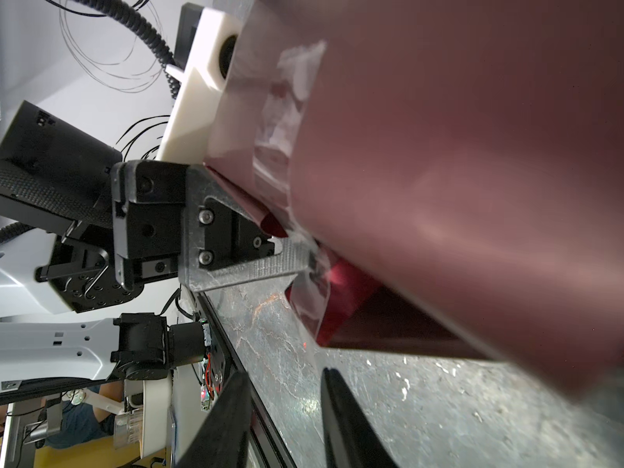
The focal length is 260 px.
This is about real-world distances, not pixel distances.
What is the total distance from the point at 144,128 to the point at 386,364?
2.198 feet

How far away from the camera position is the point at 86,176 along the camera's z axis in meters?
0.16

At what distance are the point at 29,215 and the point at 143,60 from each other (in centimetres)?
54.9

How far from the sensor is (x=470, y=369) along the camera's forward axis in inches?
5.13

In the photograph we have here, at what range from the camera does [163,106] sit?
22.97 inches

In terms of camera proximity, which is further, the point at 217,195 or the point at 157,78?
the point at 157,78

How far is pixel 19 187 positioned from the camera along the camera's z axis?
0.467ft

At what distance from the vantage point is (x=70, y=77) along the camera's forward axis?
48.1 cm

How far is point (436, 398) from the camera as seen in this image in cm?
14.2

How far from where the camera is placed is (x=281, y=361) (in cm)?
26.3

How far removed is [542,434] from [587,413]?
1.8 cm

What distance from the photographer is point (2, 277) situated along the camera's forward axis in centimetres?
17.6

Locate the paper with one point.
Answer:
(485,161)

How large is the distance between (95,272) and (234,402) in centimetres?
20.0

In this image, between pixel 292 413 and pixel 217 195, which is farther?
pixel 292 413

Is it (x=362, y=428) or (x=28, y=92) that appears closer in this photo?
(x=362, y=428)

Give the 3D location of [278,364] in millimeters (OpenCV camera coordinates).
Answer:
(-36, 126, 268)

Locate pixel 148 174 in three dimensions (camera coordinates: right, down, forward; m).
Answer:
(-0.079, -0.027, 0.119)
